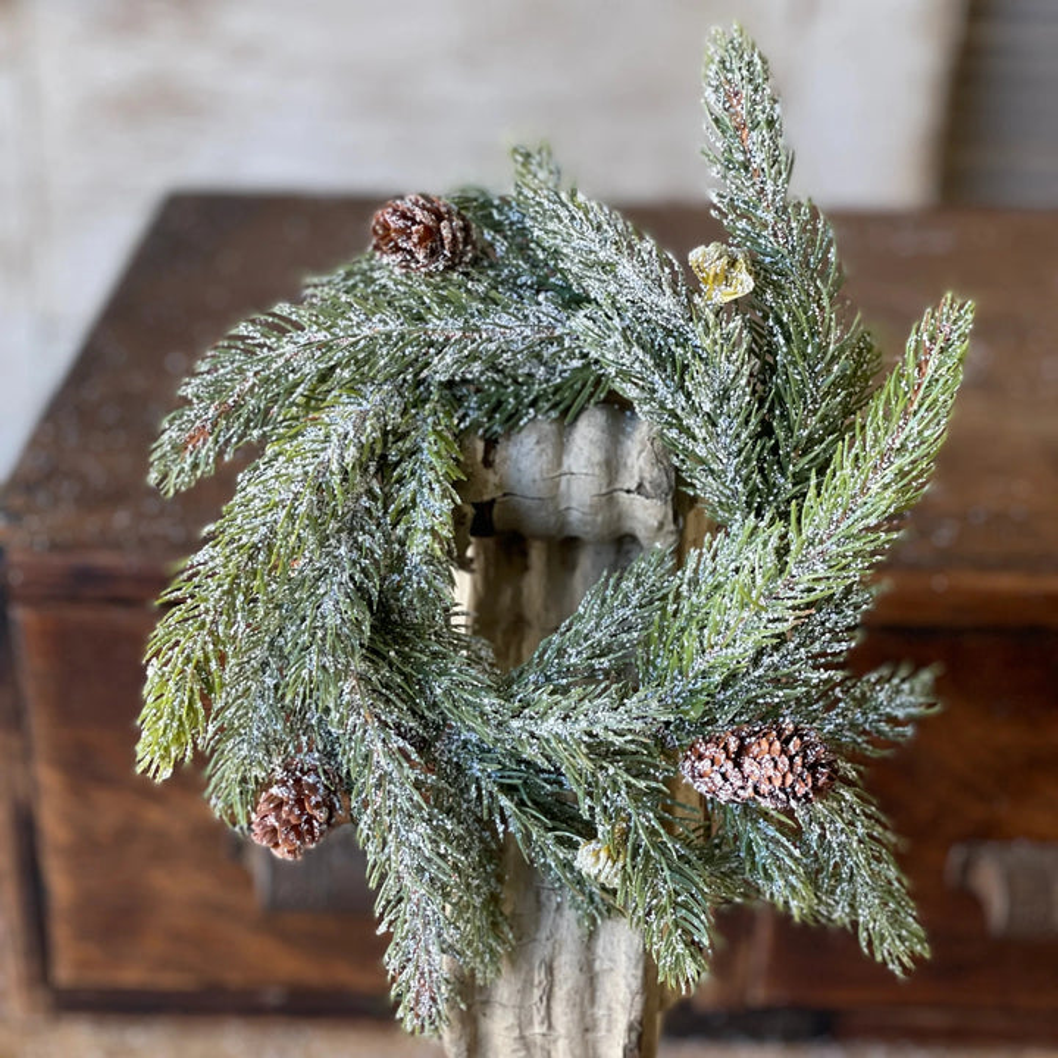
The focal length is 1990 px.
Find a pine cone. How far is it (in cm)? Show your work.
Pixel: (760, 766)
Opposite edges: (681, 766), (832, 766)
Size in pixels = 832 − 681 = 151 px
True size ≈ 4.2 cm
Depth = focal length × true size / size in pixels = 1990 × 4.2 / 151 = 55.4 cm
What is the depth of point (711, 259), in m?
0.557
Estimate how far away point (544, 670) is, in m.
0.577
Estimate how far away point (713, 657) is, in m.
0.557
